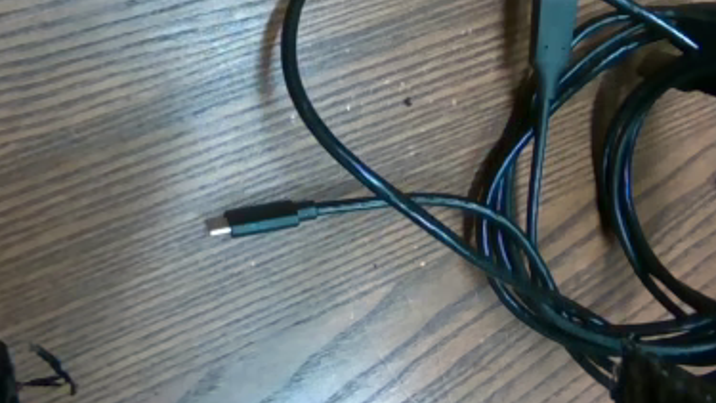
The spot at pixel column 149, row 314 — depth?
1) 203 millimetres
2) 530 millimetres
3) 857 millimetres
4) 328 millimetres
1) 203 millimetres
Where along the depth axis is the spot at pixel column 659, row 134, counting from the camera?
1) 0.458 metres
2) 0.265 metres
2) 0.265 metres
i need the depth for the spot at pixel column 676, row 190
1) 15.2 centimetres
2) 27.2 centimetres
2) 27.2 centimetres
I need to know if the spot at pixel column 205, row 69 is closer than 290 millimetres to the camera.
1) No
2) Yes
2) Yes
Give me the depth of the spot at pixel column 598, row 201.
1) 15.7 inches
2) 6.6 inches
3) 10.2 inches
3) 10.2 inches
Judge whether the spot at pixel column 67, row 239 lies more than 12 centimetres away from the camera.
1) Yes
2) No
1) Yes
